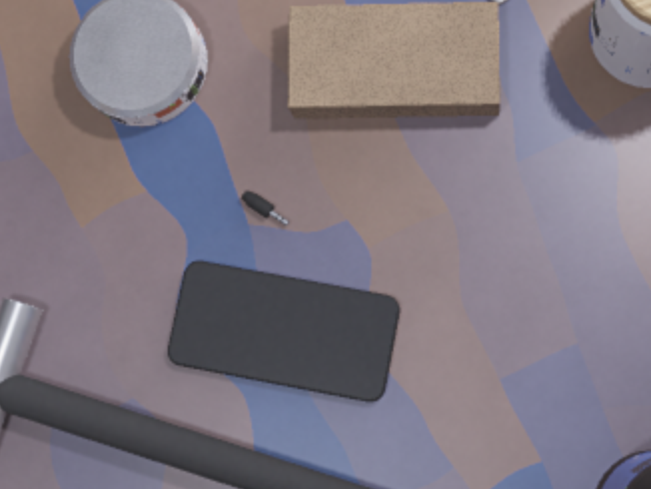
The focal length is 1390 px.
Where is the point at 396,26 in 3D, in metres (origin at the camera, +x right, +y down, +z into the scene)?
(0.045, -0.138, 0.878)

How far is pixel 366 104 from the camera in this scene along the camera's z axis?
87.4cm

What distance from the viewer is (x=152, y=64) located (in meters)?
0.892

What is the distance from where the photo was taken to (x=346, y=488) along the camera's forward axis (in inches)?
33.76

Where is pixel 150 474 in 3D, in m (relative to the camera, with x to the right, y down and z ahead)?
(-0.110, 0.144, 0.894)

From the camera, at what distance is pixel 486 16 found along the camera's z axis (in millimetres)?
873

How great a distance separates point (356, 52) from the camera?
879 mm

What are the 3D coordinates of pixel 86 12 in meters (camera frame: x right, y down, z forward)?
(-0.155, -0.151, 0.906)

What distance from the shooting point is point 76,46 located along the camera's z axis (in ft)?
2.951

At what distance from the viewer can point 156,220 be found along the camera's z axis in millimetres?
915

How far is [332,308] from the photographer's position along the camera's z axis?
0.886 metres

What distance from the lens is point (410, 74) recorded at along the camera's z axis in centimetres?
87.3
